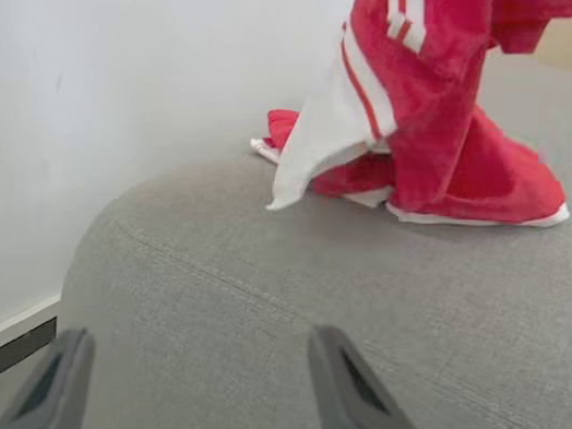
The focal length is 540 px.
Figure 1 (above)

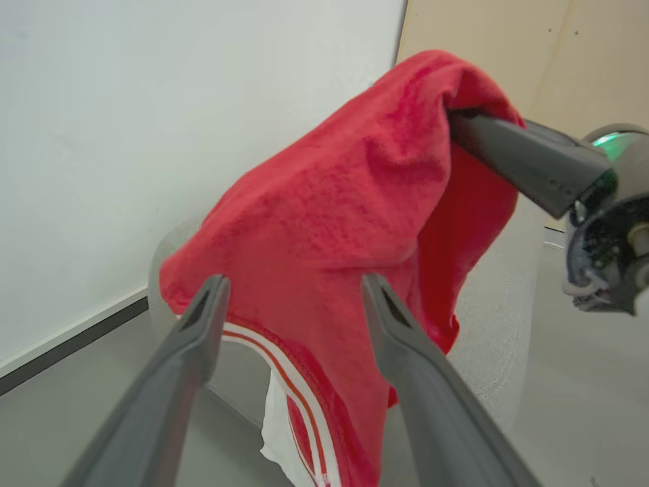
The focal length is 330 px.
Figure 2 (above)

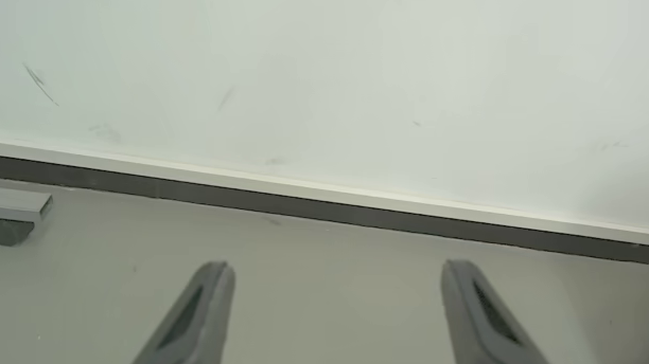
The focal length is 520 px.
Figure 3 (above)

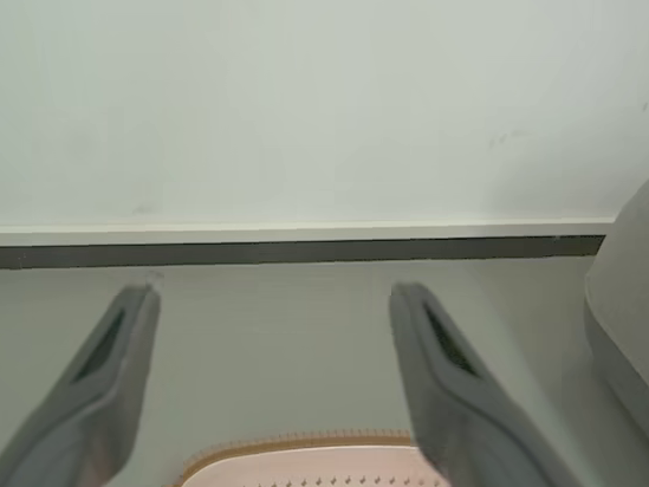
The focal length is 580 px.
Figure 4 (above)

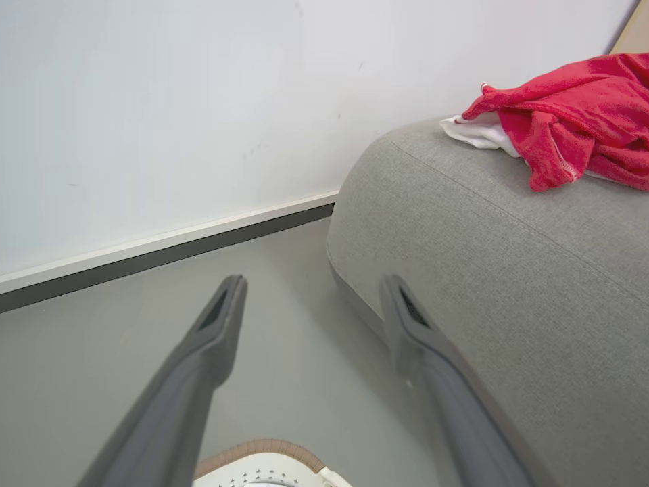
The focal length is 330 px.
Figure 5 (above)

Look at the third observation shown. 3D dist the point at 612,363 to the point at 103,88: 81.9 centimeters
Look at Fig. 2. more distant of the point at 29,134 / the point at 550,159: the point at 29,134
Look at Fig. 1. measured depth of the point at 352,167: 39.2 centimeters
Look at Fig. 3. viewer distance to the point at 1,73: 74.0 centimeters
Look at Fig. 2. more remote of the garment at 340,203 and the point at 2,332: the point at 2,332
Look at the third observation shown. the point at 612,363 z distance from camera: 69.3 centimeters
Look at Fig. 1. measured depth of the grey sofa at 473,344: 31.4 centimeters
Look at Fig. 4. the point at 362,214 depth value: 85.3 centimeters
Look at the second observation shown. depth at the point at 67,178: 54.2 centimeters
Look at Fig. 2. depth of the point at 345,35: 112.8 centimeters
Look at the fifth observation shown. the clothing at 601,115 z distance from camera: 33.7 centimeters
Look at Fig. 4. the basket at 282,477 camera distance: 45.7 centimeters
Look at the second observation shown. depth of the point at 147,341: 73.2 centimeters
